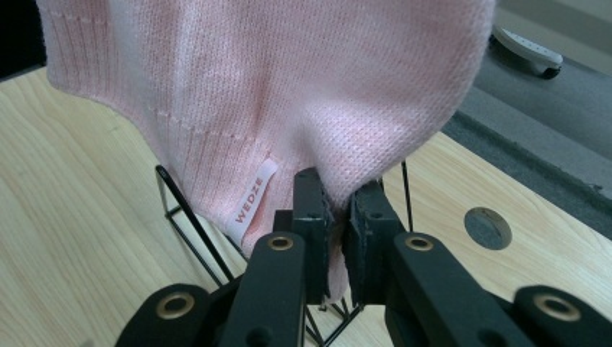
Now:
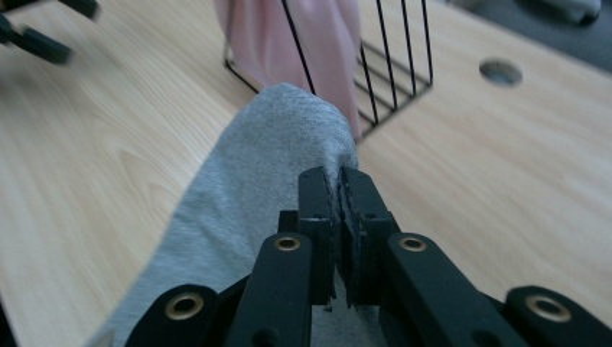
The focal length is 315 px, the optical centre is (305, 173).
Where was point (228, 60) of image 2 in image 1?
[169, 210]
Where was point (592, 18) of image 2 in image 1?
[554, 72]
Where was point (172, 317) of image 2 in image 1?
on the gripper
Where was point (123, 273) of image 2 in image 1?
out of view
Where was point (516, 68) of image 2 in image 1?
[504, 221]
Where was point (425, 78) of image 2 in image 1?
hidden
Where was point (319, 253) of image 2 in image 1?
on the gripper
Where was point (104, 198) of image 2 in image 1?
out of view
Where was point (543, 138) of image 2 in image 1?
hidden
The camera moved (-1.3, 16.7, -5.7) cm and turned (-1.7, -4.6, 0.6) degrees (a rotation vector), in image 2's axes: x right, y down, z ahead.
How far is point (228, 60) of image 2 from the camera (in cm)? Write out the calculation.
Match in image 1: (169, 210)
Lens distortion: small
Corrected for the turn = (169, 210) rotated by (1.7, 4.6, -0.6) degrees = (199, 201)
Parallax in y = 201 - 60 = 141 px
Pixels from centre = 201 - 173 = 28 px
Depth = (focal length * move down - pixels from centre * move ahead) / parallax = (315 * 16.7 - 28 * (-5.7)) / 141 = (5260.5 - (-159.6)) / 141 = 5420.1 / 141 = 38.4 cm
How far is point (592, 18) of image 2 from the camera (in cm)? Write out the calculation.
Match in image 1: (554, 72)
Lens distortion: small
Corrected for the turn = (554, 72) rotated by (1.7, 4.6, -0.6) degrees = (600, 51)
Parallax in y = 51 - 18 = 33 px
Pixels from centre = 51 - 173 = -122 px
Depth = (focal length * move down - pixels from centre * move ahead) / parallax = (315 * 16.7 - (-122) * (-5.7)) / 33 = (5260.5 - 695.4) / 33 = 4565.1 / 33 = 138.3 cm
